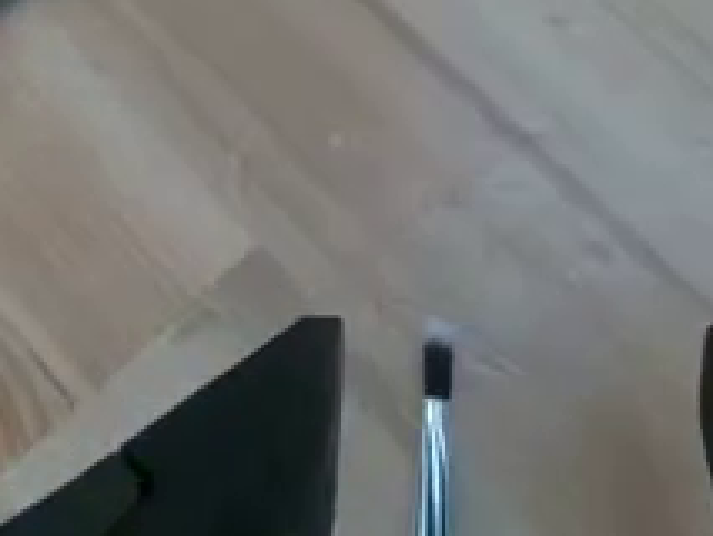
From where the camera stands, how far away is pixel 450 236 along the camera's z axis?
0.140 m

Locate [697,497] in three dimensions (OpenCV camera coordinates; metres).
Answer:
(0.041, 0.027, 0.131)

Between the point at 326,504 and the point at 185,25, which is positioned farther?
the point at 185,25

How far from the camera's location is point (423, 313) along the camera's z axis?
5.43 inches

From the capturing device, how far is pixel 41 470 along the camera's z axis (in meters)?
0.136

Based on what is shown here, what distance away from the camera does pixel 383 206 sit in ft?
0.465

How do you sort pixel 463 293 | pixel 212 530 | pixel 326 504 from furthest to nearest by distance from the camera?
pixel 463 293, pixel 326 504, pixel 212 530

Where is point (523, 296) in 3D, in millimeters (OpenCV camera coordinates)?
(21, 3, 138)

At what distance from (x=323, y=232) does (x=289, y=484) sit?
0.062 m

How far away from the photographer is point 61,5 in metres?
0.151

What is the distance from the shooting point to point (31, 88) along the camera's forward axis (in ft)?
0.487

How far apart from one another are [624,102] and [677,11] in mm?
16

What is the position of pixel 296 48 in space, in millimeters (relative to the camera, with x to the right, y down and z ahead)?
(-8, -30, 148)

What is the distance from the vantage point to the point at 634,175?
5.53 inches

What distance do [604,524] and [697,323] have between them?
27mm

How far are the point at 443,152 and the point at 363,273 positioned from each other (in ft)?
0.063

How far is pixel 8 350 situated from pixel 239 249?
31 mm

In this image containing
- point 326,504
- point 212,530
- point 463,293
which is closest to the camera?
point 212,530

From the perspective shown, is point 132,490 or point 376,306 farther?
point 376,306

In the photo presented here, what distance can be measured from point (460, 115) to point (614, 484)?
0.167 feet

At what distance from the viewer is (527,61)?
0.477 feet

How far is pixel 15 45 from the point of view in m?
0.150

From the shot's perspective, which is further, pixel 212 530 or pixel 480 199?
pixel 480 199
